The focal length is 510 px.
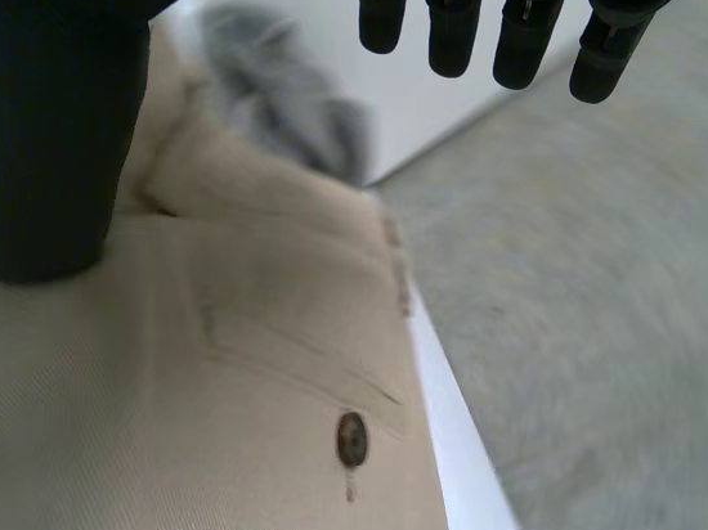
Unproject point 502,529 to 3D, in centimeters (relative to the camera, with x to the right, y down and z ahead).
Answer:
(16.2, 28.8, 55.2)

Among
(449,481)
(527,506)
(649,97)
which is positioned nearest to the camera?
(449,481)

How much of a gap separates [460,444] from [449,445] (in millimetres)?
43

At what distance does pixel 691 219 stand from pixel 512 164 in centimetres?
28.1

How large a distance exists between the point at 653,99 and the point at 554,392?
0.465 m

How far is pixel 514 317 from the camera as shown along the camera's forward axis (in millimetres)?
727

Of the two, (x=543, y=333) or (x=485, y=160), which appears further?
(x=485, y=160)

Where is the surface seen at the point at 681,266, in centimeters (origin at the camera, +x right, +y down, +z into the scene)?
(41.4, 0.2, 63.3)

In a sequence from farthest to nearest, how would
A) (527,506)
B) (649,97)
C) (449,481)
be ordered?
(649,97) > (527,506) > (449,481)

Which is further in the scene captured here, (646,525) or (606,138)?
(606,138)

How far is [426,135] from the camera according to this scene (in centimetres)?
93.0

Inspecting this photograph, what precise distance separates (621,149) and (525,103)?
0.656 feet

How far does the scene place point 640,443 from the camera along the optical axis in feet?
1.903

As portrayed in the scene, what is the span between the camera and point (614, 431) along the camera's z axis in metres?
0.600

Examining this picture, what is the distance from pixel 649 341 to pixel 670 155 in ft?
0.896

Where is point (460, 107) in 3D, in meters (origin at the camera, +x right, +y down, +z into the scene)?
(0.191, -0.283, 0.903)

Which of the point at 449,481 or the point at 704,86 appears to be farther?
the point at 704,86

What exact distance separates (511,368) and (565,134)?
39.0cm

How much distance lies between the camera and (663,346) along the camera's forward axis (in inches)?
23.94

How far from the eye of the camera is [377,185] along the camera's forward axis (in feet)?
3.252

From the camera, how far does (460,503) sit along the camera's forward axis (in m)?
0.484

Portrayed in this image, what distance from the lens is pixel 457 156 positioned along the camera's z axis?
91.5 centimetres

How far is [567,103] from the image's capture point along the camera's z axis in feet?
2.723
